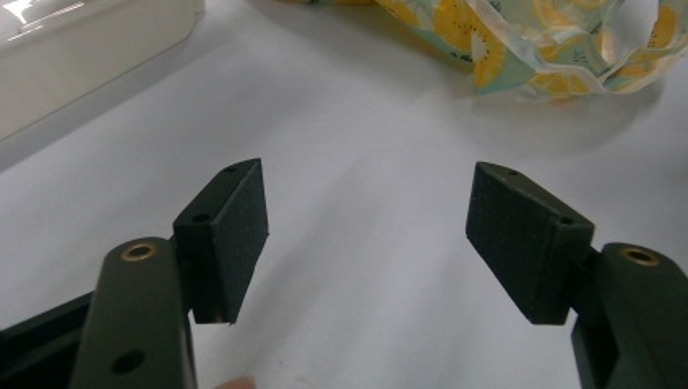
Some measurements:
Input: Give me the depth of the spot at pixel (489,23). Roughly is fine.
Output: Its depth is about 17 centimeters.
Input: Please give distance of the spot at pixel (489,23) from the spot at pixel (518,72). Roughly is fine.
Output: Somewhere around 3 centimeters.
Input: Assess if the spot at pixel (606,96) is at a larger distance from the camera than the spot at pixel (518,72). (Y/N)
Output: Y.
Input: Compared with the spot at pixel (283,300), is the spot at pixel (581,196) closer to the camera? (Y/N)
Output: N.
